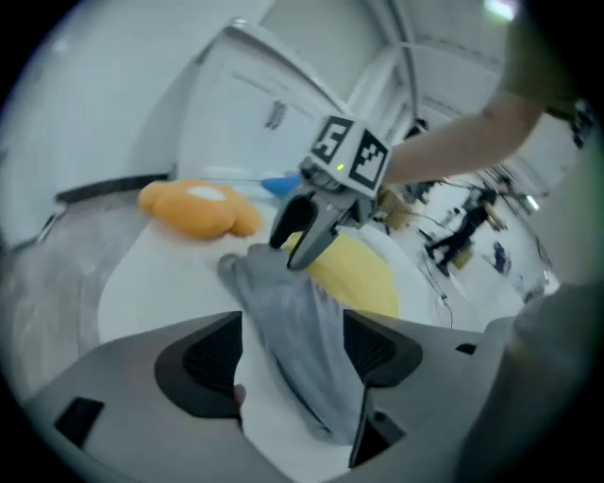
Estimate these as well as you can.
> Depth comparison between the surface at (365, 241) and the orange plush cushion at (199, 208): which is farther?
The surface at (365, 241).
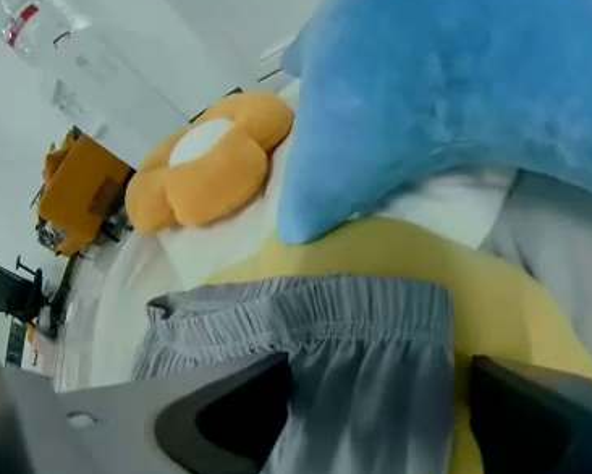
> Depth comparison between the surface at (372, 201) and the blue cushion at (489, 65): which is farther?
The surface at (372, 201).
